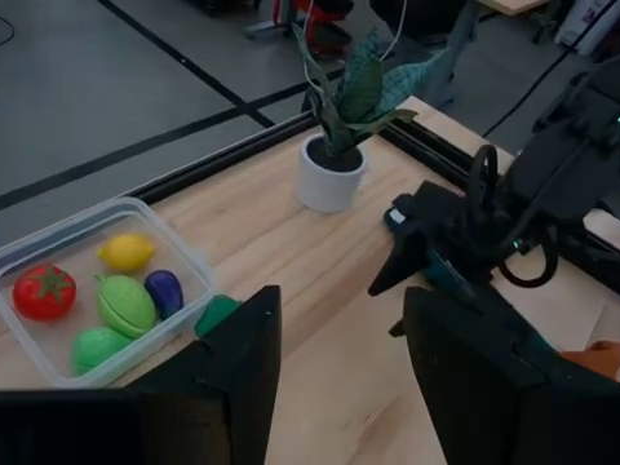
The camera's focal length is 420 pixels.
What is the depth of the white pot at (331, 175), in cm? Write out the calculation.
True size ~ 8.7 cm
Opposite edges: (299, 165), (358, 185)
Size in pixels = sqrt((358 - 299)**2 + (185 - 165)**2) = 62 px
Depth = focal length * true size / size in pixels = 420 * 8.7 / 62 = 58.9 cm
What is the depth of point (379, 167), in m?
0.72
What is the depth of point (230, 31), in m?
2.97
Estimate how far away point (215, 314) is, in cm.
43.2
